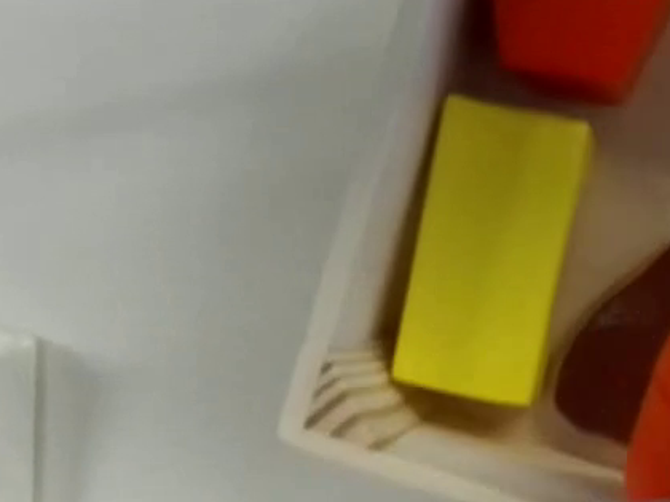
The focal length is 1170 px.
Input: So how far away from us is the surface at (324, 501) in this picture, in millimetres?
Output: about 281 mm
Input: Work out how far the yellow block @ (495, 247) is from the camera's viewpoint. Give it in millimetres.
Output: about 233 mm
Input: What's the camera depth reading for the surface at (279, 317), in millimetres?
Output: about 283 mm
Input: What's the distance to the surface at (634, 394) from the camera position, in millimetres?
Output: about 252 mm
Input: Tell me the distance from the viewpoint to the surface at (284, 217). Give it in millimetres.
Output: about 283 mm
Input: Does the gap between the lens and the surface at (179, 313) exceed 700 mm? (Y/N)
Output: N
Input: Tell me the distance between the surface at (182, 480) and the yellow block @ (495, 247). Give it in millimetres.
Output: about 104 mm
